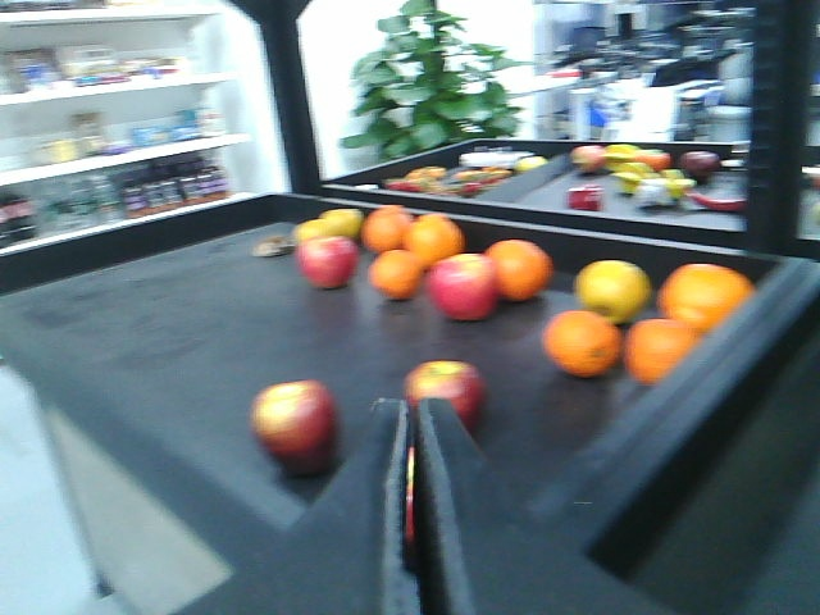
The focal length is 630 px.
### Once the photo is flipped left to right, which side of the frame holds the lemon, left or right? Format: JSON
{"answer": "left"}

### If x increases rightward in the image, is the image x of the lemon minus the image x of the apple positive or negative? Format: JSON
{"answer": "positive"}

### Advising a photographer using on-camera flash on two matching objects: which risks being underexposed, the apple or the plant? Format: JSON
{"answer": "the plant"}

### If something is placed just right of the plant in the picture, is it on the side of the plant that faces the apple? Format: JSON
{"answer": "no"}

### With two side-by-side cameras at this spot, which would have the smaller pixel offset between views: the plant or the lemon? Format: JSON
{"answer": "the plant"}

